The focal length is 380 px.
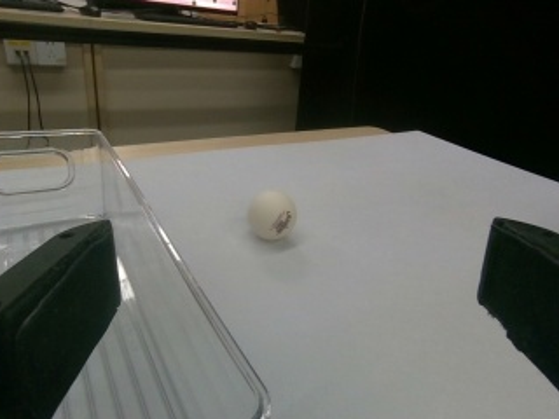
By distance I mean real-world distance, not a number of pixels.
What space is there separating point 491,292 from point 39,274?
8.8cm

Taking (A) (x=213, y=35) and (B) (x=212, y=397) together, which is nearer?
(B) (x=212, y=397)

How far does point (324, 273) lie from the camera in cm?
28.4

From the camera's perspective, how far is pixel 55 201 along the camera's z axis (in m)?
0.288

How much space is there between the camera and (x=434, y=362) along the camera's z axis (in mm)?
224

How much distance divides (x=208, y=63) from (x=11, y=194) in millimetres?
1429

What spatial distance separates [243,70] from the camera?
5.455 ft

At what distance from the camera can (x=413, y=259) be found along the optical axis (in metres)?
0.318

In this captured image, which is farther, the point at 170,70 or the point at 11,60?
the point at 170,70

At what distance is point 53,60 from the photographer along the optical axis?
121.7 centimetres

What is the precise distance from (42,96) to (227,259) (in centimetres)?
134.2

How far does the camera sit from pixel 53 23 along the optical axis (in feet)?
3.790

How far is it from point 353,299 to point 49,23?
1346 millimetres

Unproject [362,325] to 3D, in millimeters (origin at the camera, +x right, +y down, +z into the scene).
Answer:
(52, 73, 241)

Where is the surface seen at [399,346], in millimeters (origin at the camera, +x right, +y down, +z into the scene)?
(71, 82, 230)

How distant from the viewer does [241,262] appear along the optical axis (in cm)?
28.1

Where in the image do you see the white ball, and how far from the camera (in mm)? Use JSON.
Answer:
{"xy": [271, 213], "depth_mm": 292}

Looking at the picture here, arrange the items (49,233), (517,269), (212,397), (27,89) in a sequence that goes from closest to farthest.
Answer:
(517,269) → (212,397) → (49,233) → (27,89)
